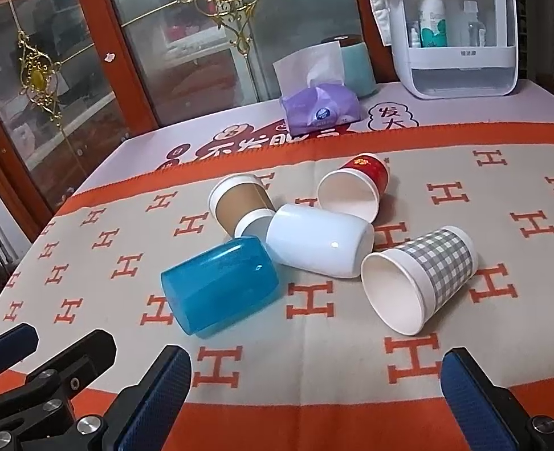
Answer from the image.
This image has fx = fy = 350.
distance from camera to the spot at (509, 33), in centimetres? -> Around 52.3 cm.
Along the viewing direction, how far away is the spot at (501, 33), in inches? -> 20.7 in, roughly.
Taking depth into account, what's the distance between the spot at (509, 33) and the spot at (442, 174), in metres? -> It's about 0.416 m.
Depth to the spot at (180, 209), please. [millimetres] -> About 548 mm.
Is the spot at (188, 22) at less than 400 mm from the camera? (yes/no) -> no
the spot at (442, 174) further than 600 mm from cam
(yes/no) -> no
